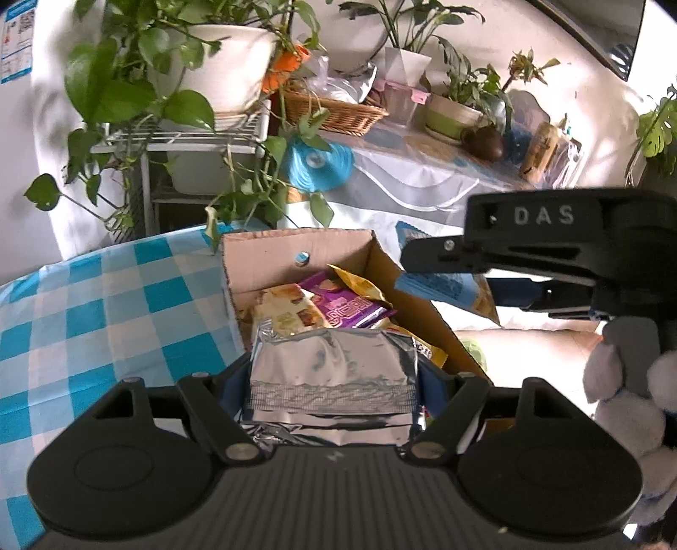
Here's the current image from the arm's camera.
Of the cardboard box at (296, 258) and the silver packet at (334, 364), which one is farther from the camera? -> cardboard box
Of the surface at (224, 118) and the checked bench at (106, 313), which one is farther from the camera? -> surface at (224, 118)
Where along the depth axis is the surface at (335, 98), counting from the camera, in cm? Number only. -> 46
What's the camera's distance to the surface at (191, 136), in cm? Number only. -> 35
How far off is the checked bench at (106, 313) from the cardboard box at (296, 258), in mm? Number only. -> 240
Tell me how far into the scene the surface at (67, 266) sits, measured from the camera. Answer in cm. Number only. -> 34
